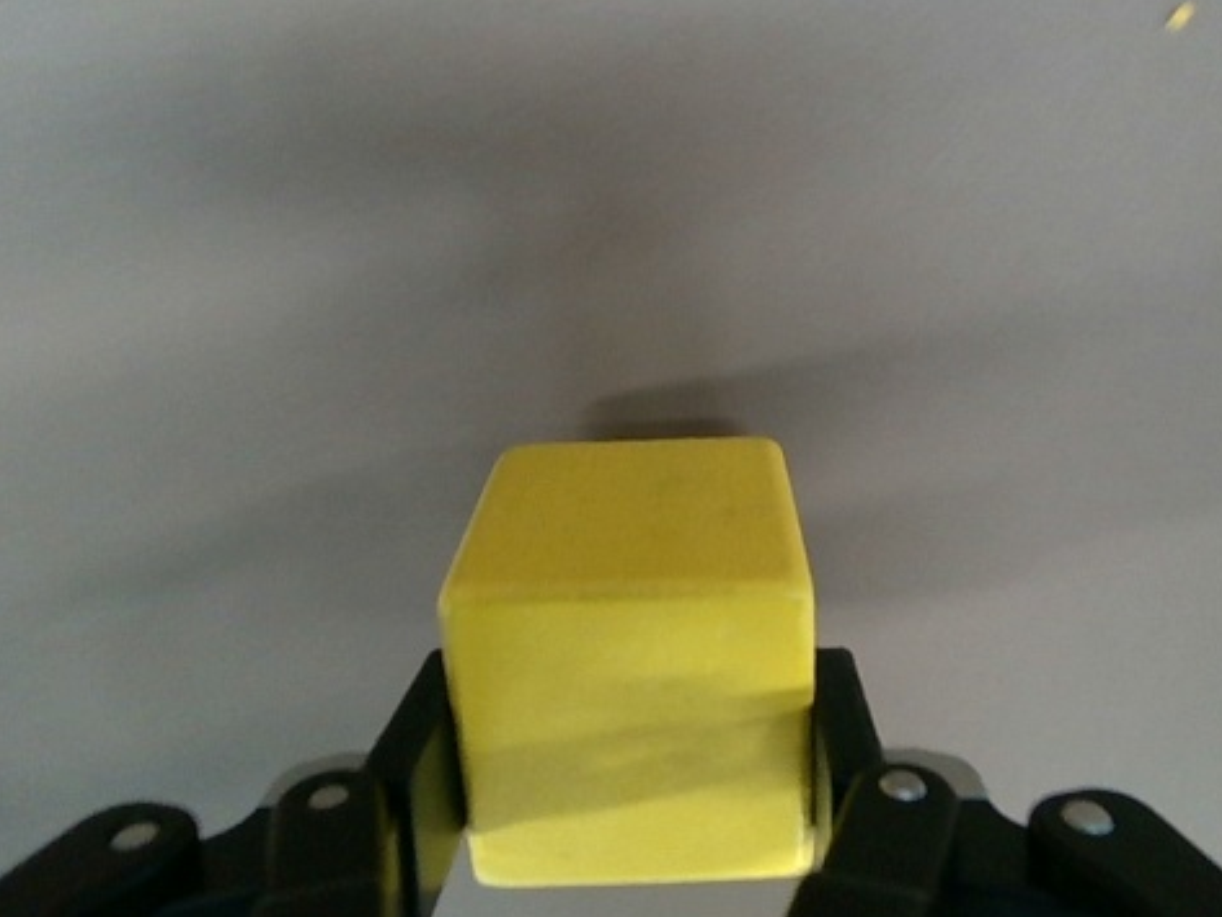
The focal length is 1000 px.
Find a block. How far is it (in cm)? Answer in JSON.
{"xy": [629, 597], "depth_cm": 13.1}
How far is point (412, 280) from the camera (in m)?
0.18
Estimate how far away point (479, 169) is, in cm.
17.0
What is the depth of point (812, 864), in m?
0.14
